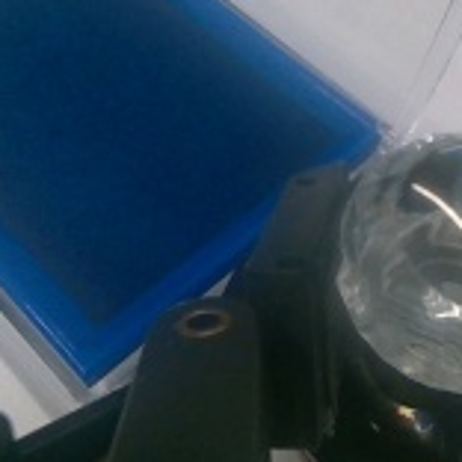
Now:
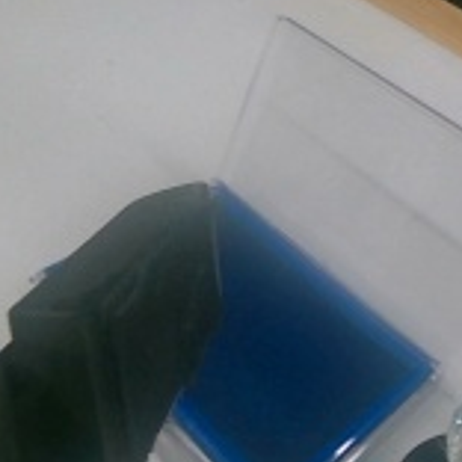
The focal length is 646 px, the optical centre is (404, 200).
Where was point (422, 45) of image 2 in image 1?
out of view
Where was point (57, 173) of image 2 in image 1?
out of view
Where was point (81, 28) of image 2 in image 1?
out of view
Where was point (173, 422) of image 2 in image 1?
out of view
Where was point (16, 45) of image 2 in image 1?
out of view
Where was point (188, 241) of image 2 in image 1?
on the gripper
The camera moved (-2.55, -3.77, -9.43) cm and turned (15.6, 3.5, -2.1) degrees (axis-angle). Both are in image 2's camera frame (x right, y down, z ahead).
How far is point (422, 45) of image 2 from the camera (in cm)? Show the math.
Same point in image 1: out of view, so can't triangulate
Depth by eye ≈ 46.4 cm
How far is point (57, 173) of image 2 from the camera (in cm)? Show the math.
Same point in image 1: out of view, so can't triangulate
Depth by eye ≈ 30.6 cm
